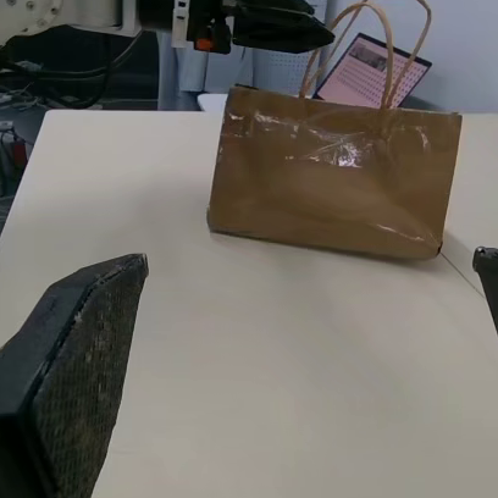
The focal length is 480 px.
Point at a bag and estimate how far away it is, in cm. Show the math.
Pixel: (313, 173)
Opposite edges: (229, 98), (459, 135)
Apparent span = √((459 - 229)² + (135 - 98)²) = 233 px
Actual span ≈ 19.6 cm
Distance from the camera = focal length × actual span / apparent span = 480 × 19.6 / 233 = 40.4 cm
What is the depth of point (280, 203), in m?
0.418
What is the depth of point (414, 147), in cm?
40.1
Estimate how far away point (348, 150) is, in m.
0.413
